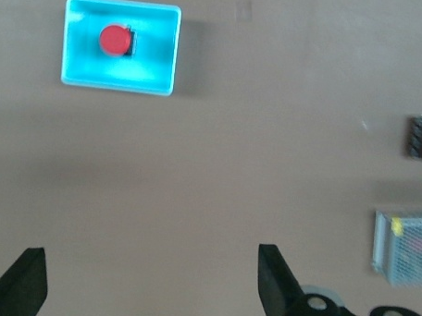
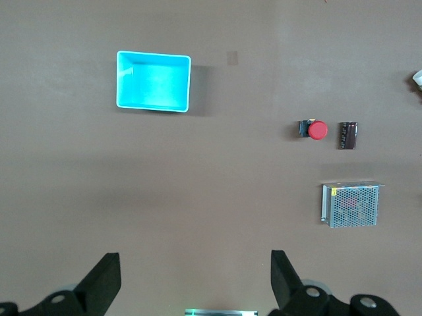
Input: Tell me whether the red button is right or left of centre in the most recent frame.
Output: Right
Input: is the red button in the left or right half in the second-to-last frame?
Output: Left
